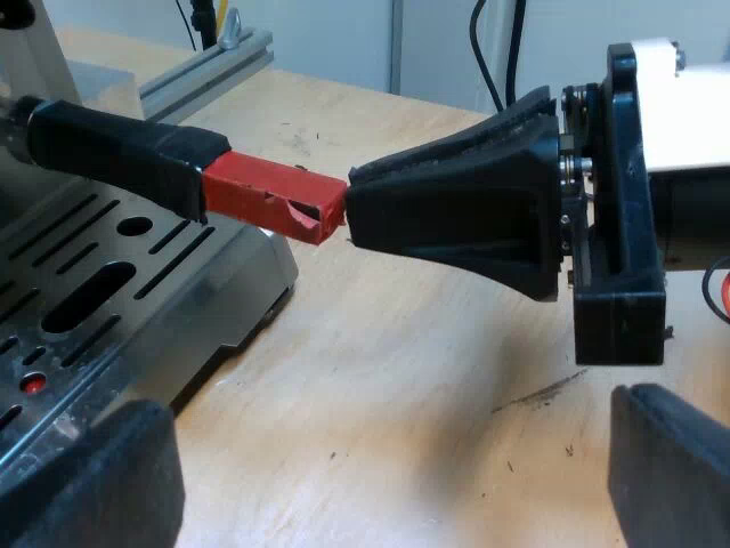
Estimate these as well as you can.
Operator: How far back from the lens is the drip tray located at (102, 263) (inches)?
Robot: It's 14.0 inches away.
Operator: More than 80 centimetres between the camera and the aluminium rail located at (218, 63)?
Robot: nope
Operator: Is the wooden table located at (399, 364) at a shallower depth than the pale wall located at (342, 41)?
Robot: yep
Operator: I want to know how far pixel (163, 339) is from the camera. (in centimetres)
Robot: Around 32.2 centimetres.
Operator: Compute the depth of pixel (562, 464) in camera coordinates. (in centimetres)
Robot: Maybe 33.3 centimetres.
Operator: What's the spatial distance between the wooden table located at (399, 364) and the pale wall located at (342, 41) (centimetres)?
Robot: Close to 104.9 centimetres.
